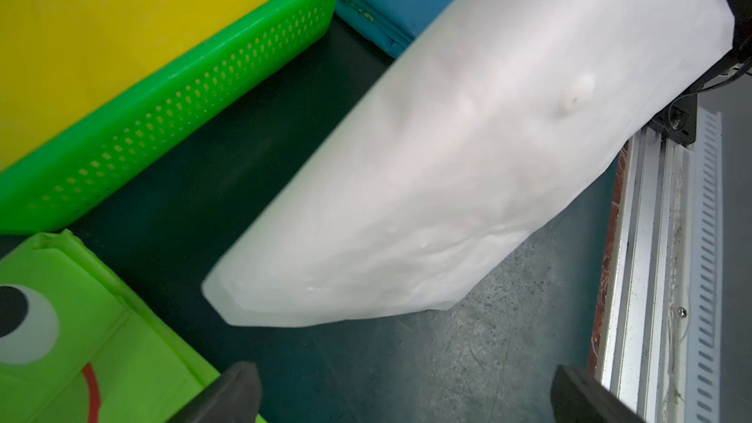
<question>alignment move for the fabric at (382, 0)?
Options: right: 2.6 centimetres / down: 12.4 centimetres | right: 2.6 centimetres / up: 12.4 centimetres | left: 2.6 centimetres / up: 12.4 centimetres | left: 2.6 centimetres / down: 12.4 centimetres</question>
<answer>left: 2.6 centimetres / up: 12.4 centimetres</answer>
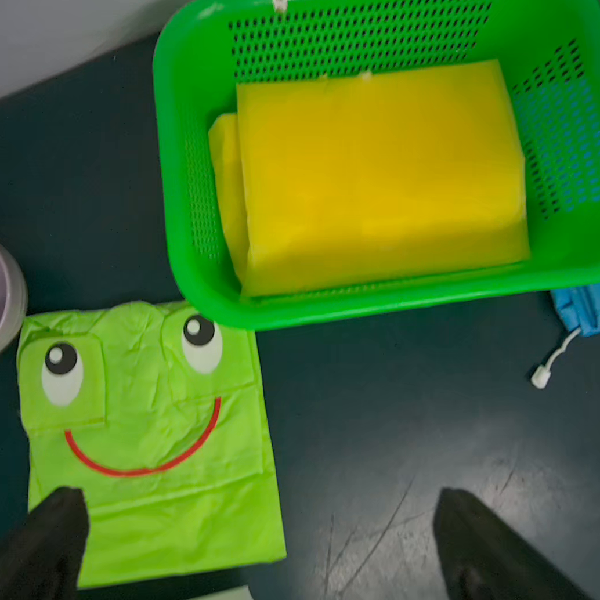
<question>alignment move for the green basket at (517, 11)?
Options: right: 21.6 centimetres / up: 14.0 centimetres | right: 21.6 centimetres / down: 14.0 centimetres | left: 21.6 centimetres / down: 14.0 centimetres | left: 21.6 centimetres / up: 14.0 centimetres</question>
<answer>right: 21.6 centimetres / up: 14.0 centimetres</answer>
